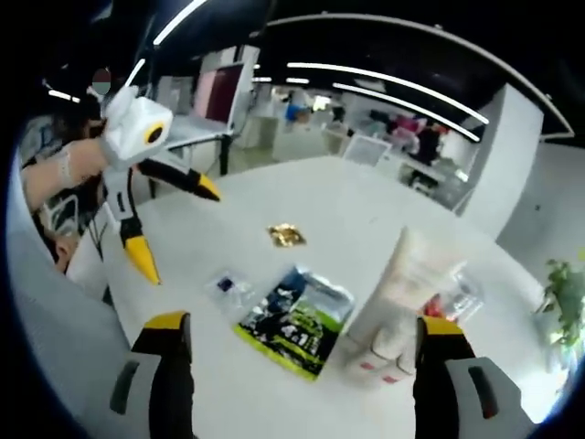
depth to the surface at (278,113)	288.3 cm
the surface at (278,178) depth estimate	63.7 cm
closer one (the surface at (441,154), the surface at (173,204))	the surface at (173,204)
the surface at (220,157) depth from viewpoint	75.6 cm
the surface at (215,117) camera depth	55.7 cm
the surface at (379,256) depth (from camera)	39.9 cm
